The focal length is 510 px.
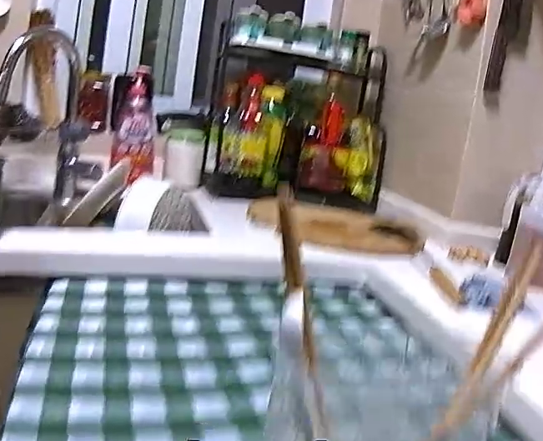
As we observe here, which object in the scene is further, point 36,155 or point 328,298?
point 36,155

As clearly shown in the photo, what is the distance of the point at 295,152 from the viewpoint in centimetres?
123.1

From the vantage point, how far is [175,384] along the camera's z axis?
0.481 m

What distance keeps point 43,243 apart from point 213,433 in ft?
1.459

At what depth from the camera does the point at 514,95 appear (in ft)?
3.055

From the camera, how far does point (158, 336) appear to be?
57.6 centimetres

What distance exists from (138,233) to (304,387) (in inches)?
23.93

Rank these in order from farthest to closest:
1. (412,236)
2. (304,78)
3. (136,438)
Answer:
(304,78) > (412,236) > (136,438)

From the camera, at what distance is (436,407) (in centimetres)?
26.6

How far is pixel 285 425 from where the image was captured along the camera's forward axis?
257mm

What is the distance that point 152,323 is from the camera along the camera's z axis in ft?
1.990

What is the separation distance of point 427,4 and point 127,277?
2.879 ft

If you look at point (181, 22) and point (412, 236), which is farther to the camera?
point (181, 22)

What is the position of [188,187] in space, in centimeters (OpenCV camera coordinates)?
(-19.7, -8.3, 121.9)

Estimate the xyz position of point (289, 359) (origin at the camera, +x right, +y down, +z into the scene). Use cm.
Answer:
(0.9, 7.0, 25.4)

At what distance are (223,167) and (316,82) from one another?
33.8 cm

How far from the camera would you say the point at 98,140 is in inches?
47.11

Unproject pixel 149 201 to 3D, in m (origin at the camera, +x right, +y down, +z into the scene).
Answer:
(-0.206, -0.037, 0.864)

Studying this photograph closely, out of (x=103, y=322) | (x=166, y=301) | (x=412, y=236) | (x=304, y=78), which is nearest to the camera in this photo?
(x=103, y=322)

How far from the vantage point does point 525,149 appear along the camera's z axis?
967mm

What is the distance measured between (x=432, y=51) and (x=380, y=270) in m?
0.568

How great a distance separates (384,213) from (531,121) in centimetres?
41.9

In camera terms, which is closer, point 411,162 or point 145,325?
point 145,325
